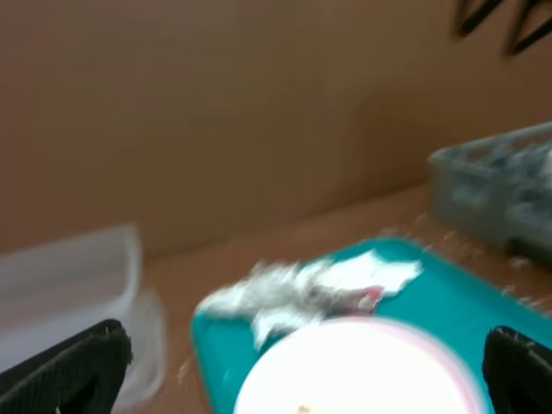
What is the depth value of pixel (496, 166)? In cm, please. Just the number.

63.9

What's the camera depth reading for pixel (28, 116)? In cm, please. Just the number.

50.6

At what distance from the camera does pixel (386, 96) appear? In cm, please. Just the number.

66.7

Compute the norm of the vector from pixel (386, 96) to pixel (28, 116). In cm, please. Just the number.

55.2

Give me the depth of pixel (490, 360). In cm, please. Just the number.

8.9

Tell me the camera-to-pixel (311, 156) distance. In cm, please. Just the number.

65.3

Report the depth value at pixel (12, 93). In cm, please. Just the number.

49.3

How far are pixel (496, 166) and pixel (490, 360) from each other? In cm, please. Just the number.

65.7

